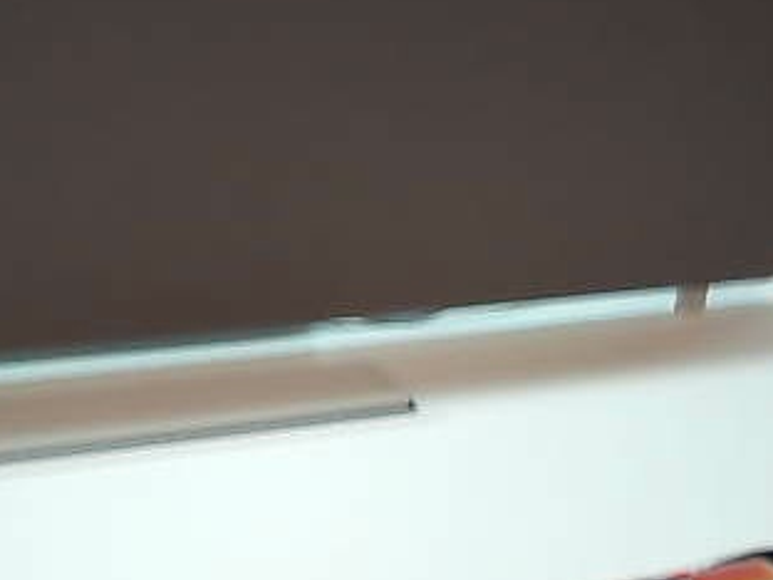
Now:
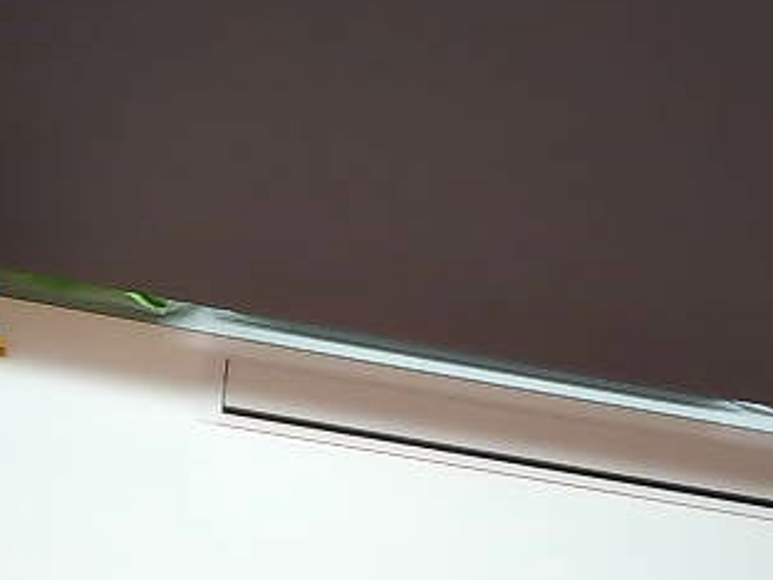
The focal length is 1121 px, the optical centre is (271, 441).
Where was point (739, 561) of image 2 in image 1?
[338, 478]
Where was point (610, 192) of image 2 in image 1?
[136, 158]
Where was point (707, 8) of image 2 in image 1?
out of view
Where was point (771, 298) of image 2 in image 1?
[318, 222]
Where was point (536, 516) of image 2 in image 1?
[141, 495]
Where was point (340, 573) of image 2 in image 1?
out of view
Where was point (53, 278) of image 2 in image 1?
out of view
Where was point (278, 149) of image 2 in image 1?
out of view
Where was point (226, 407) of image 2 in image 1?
out of view
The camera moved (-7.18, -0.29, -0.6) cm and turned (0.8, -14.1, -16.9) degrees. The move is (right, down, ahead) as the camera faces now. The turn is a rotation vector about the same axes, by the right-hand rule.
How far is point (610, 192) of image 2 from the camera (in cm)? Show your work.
In image 1: (136, 158)
Lens distortion: small
With the camera's turn undone = (136, 158) rotated by (-0.8, 14.1, 16.9) degrees = (496, 185)
Disparity in x = 496 - 610 = -114 px
Pixels from centre = 496 - 271 = 225 px
Depth = (focal length * move right - pixels from centre * move ahead) / disparity = (1121 * (-7.18) - 225 * (-0.6)) / (-114) = (-8048.78 - (-135)) / (-114) = -7913.78 / (-114) = 69.4 cm
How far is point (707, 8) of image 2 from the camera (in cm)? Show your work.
In image 1: out of view, so can't triangulate
Estimated depth ~ 65.5 cm
